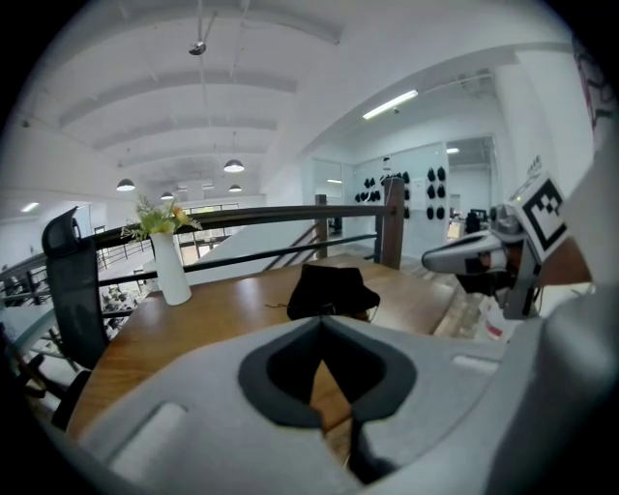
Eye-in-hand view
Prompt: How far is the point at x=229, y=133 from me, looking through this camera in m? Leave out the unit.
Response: 3.06

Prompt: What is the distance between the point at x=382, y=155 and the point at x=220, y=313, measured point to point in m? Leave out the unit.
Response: 4.09

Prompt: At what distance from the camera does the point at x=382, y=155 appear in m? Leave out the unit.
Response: 3.05

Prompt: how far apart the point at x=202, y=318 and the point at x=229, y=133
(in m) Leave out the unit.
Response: 4.71

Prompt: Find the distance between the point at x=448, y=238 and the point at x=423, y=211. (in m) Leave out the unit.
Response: 0.77

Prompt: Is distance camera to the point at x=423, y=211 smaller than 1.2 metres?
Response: No.

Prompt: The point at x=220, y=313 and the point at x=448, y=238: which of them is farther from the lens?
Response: point at x=448, y=238

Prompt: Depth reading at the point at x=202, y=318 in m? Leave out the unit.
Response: 0.32

